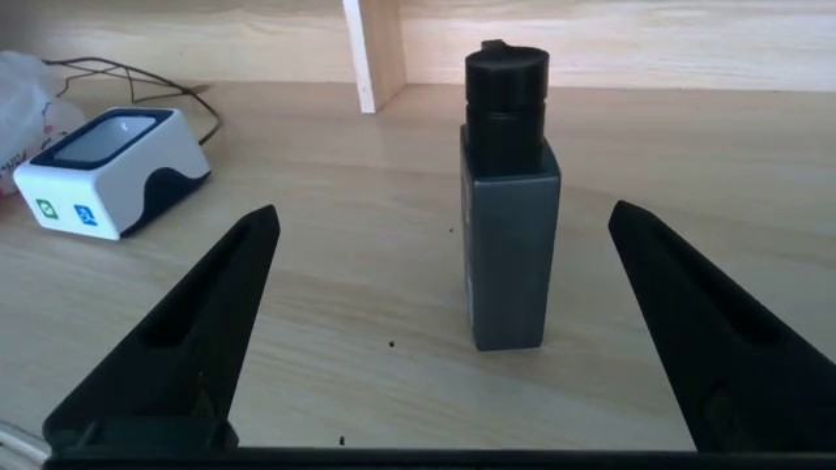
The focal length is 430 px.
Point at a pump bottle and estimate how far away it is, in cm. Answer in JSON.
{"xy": [508, 248], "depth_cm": 17.7}
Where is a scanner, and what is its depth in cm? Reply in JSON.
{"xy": [112, 170], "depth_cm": 32.2}
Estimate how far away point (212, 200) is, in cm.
37.6
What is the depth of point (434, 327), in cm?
23.8
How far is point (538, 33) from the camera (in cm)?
46.5
